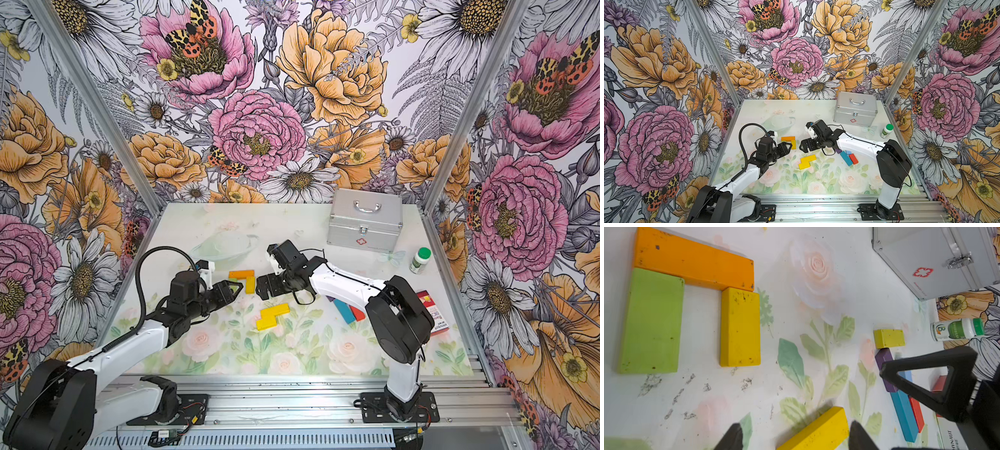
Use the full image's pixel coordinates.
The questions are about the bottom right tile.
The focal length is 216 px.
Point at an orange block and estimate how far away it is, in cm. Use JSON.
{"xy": [693, 261], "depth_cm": 15.9}
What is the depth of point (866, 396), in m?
0.309
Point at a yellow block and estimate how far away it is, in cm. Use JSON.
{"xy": [739, 326], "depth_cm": 17.4}
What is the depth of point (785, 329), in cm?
22.7
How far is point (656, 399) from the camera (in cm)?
14.0
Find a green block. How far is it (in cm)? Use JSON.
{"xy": [650, 321], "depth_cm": 13.4}
